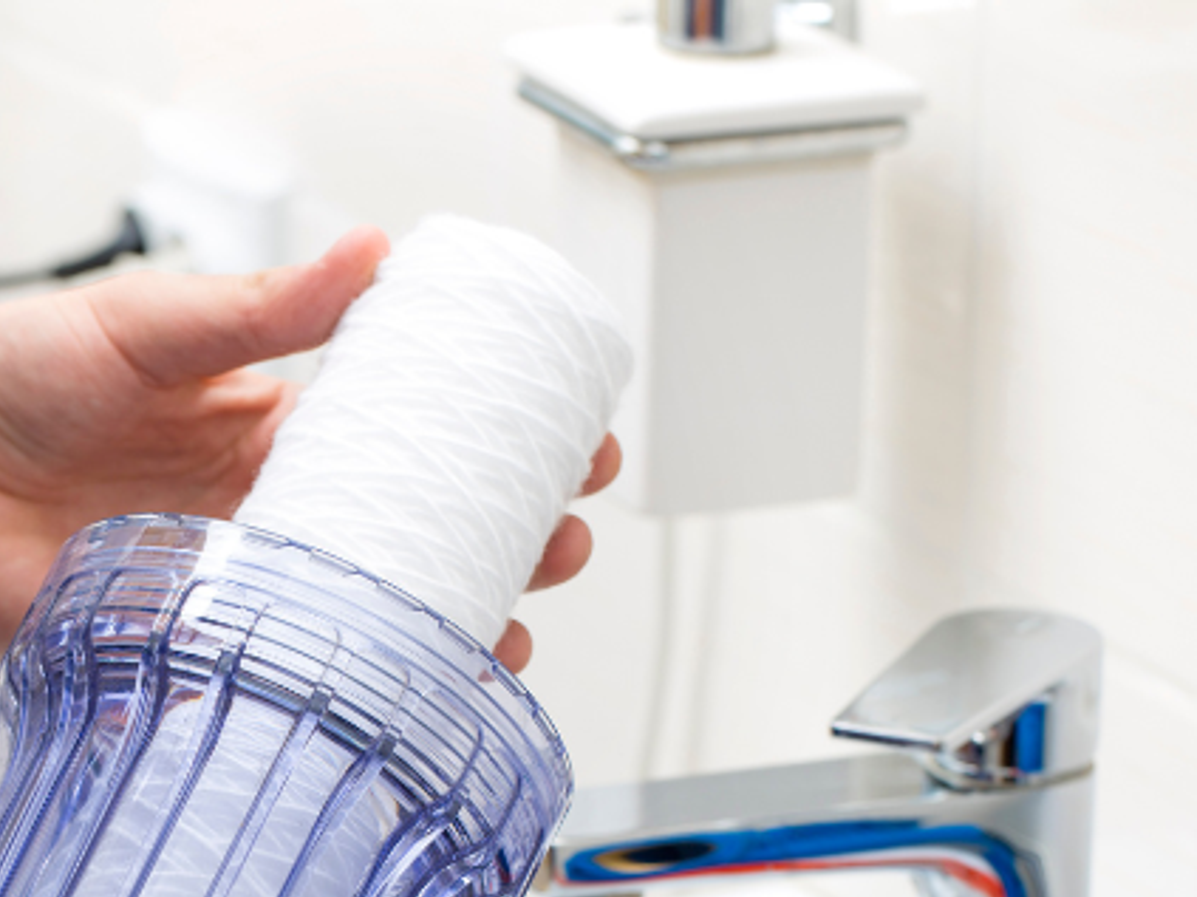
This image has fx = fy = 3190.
<question>Tell me the width of the string-wound filter element at pixel x=448, y=423 in the real world.
a: 63 mm
b: 11 mm
c: 20 mm
d: 35 mm</question>
<answer>a</answer>
<question>The string-wound filter element at pixel x=448, y=423 and the chrome bracket at pixel x=714, y=145: which of them is farther from the lens?
a: the string-wound filter element
b: the chrome bracket</question>
<answer>b</answer>
<question>Quick one: depth of the chrome faucet at pixel x=969, y=878?
a: 1219 mm
b: 805 mm</question>
<answer>b</answer>
